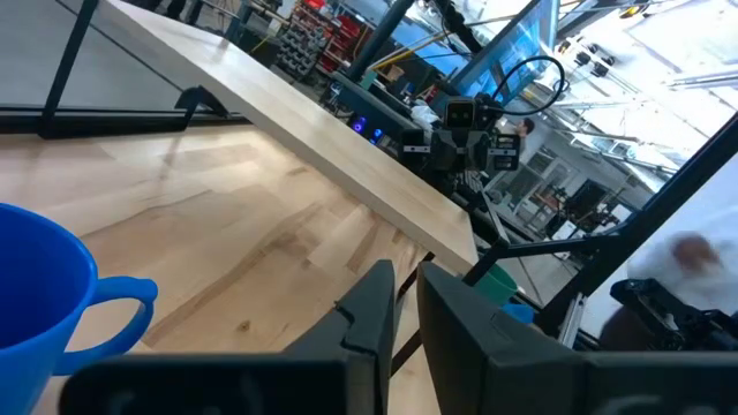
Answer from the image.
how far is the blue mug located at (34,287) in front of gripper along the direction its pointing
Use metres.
roughly 0.058 metres

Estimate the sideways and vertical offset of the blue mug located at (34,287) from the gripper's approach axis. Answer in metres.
0.174 metres left and 0.040 metres down

